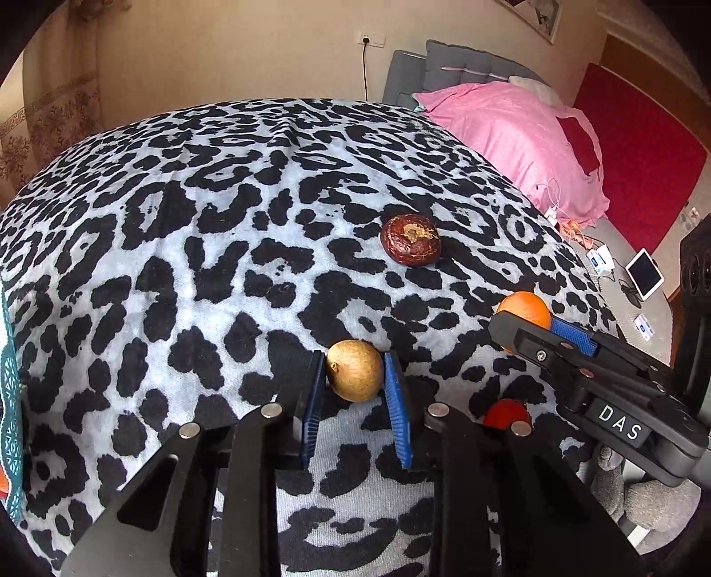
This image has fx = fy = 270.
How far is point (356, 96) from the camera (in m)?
1.337
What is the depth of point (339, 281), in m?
0.167
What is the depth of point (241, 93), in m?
1.103
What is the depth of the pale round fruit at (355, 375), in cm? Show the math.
Real span ~ 2.8 cm
Edge pixels: (351, 339), (359, 401)
Span in the image = sqrt((359 - 351)**2 + (401 - 339)**2) = 63 px
Depth = focal length * real span / span in the image = 270 * 2.8 / 63 = 12.0 cm
